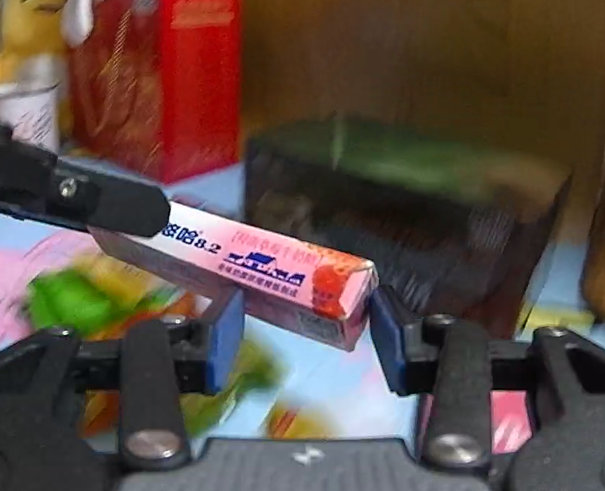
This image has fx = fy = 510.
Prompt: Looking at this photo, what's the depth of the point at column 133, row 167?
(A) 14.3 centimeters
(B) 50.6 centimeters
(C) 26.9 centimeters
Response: (B) 50.6 centimeters

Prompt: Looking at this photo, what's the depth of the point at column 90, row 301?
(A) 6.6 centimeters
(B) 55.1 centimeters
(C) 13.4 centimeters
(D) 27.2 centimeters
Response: (D) 27.2 centimeters

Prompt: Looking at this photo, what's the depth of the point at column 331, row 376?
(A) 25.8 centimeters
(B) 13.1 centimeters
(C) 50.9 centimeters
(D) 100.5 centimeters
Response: (A) 25.8 centimeters

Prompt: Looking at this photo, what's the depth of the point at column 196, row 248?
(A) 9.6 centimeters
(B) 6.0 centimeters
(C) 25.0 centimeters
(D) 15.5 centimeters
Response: (D) 15.5 centimeters

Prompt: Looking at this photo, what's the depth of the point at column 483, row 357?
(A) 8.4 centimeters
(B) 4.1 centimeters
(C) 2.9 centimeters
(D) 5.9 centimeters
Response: (A) 8.4 centimeters

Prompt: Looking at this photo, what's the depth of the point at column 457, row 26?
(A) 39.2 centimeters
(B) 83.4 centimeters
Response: (A) 39.2 centimeters

